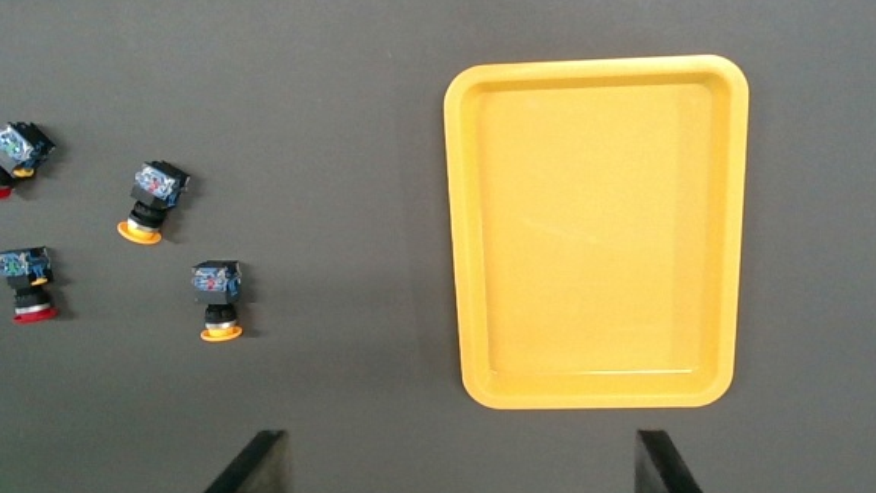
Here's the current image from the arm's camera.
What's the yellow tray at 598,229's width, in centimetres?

About 26.5 cm.

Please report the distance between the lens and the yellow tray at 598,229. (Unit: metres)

About 0.569 m.

